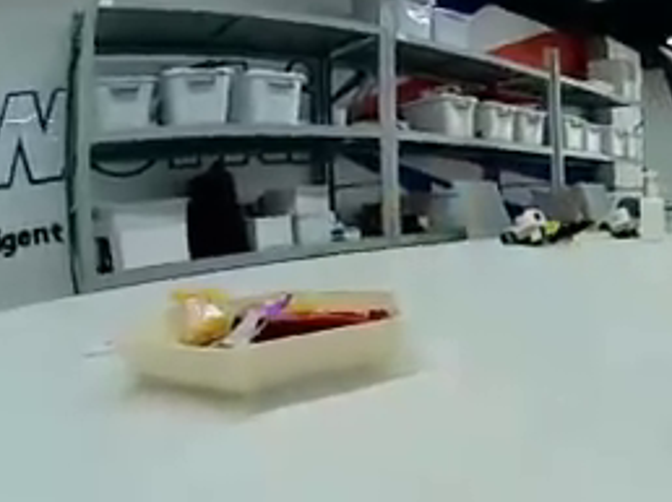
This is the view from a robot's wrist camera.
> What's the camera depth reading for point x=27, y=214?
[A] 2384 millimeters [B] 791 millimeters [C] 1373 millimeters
A
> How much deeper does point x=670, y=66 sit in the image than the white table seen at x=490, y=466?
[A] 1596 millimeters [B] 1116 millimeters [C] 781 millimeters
A
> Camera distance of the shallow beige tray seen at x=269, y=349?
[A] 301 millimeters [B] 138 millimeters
A
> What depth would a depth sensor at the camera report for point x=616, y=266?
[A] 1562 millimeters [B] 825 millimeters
B
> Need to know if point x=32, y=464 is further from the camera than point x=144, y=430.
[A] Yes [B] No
B
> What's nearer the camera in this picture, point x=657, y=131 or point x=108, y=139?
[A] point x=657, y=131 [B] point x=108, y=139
B
